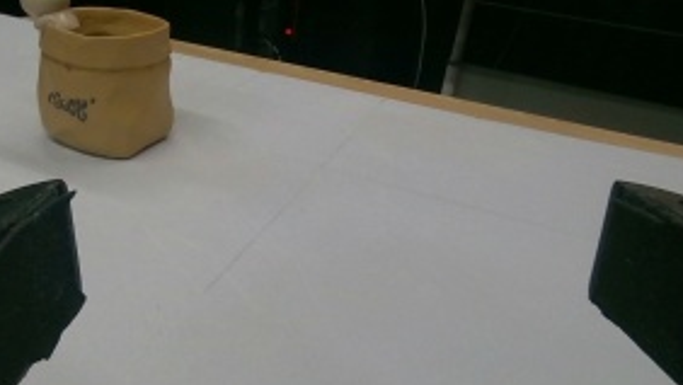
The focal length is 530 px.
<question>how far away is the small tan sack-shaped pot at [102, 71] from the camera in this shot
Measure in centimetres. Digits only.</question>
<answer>29.9</answer>
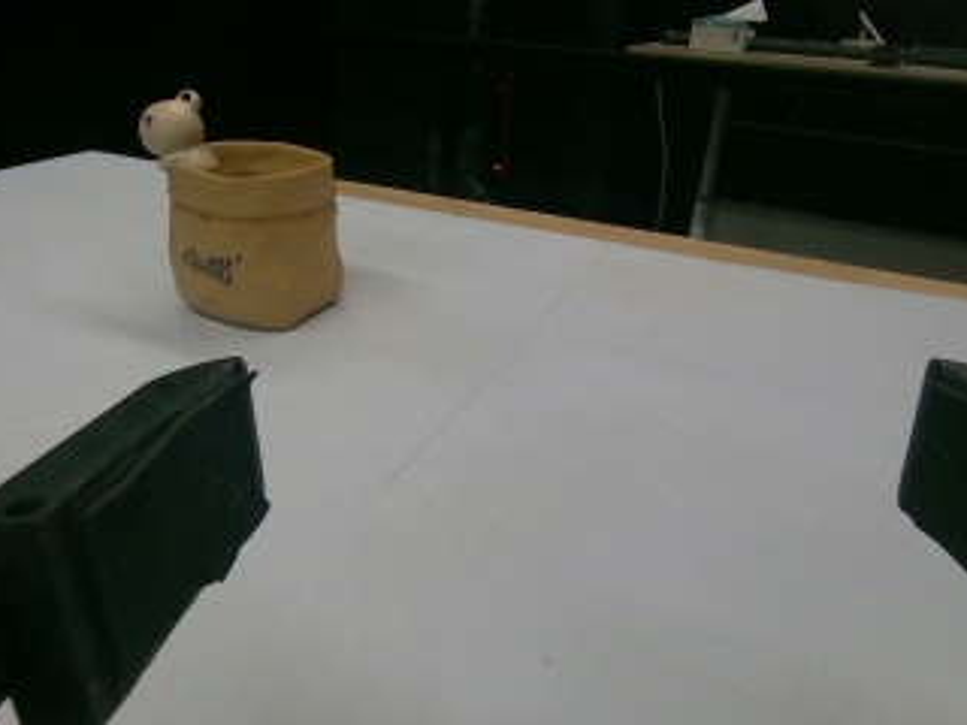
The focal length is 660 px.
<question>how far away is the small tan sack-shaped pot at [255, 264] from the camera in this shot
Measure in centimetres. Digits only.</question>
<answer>30.6</answer>
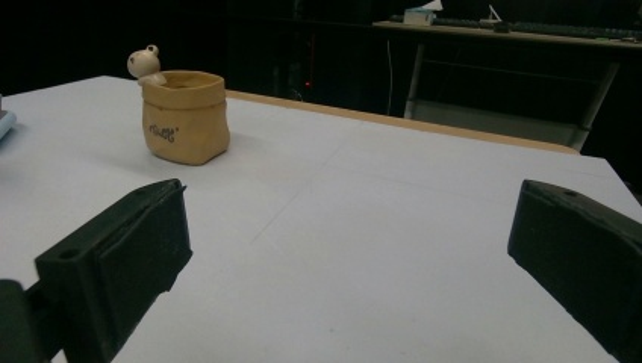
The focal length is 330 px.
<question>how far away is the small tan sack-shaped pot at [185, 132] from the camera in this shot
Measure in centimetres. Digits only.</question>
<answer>30.6</answer>
